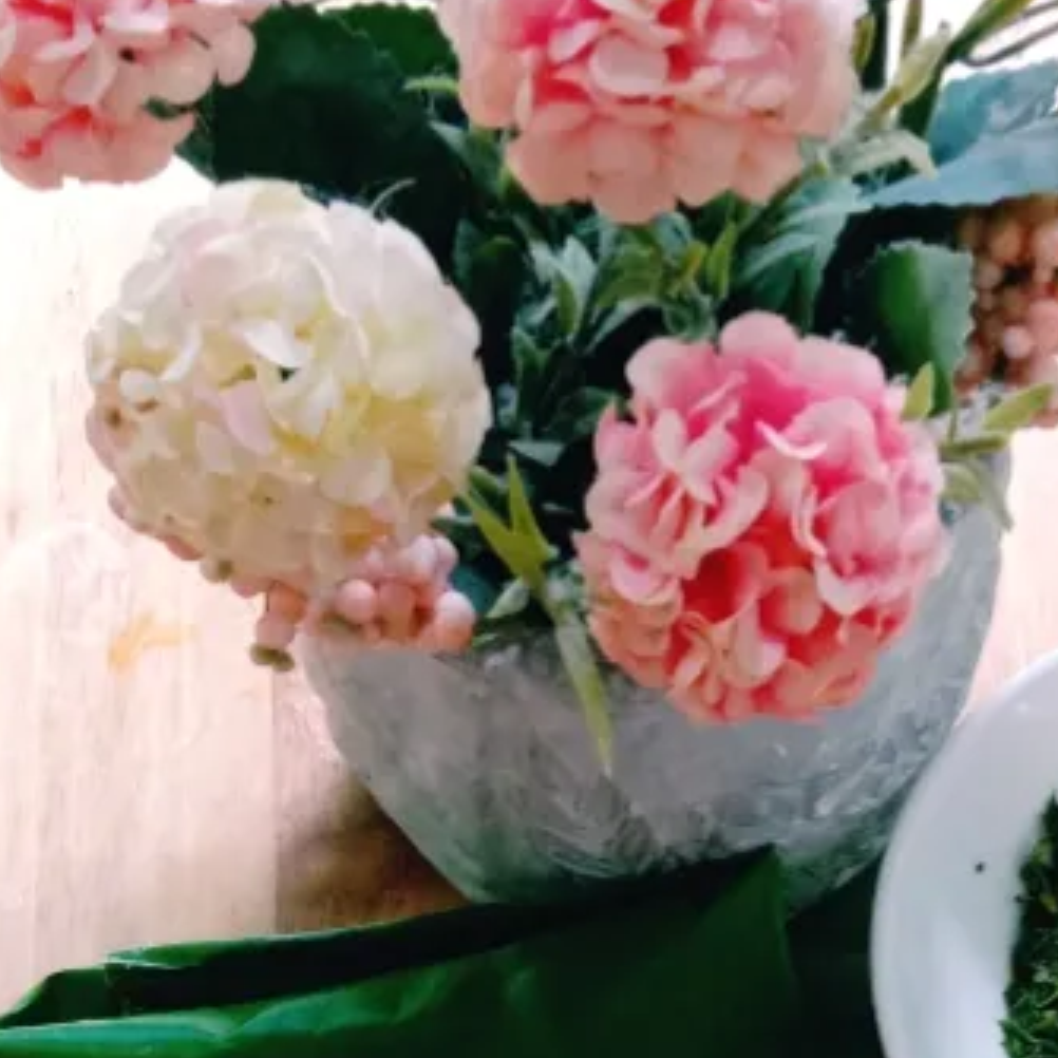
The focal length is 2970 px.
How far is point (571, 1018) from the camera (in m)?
0.604
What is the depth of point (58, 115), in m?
0.476
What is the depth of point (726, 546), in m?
0.475
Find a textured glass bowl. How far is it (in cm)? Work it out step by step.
Location: (669, 771)
Edge pixels: (359, 777), (955, 720)
Size in pixels = sqrt((955 - 359)^2 + (777 - 720)^2) = 599 px
Actual size: about 12.1 cm
Depth = focal length * actual size / size in pixels = 2970 * 12.1 / 599 = 60.0 cm
